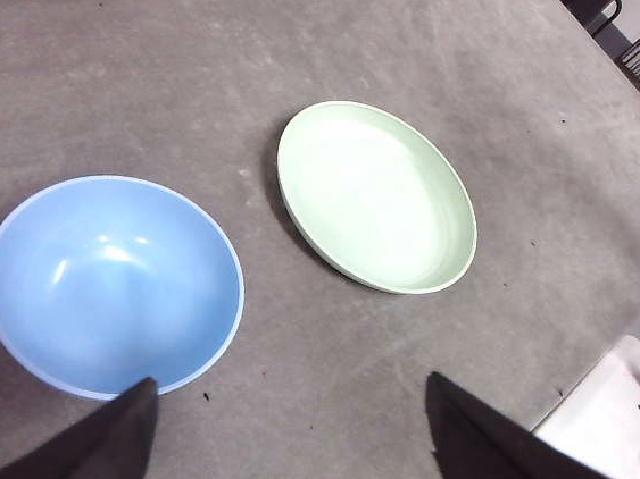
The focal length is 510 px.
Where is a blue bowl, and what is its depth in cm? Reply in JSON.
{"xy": [115, 287], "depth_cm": 32.7}
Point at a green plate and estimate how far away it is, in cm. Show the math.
Position in the image: (377, 200)
Opposite edges: (294, 117), (456, 279)
Span in the image = √((456 - 294)² + (279 - 117)²) = 229 px
Physical span ≈ 19.8 cm
Distance from the camera = focal length × physical span / span in the image = 510 × 19.8 / 229 = 44.1 cm
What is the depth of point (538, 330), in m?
0.49
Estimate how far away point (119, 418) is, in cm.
10.0
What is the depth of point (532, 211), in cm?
57.8
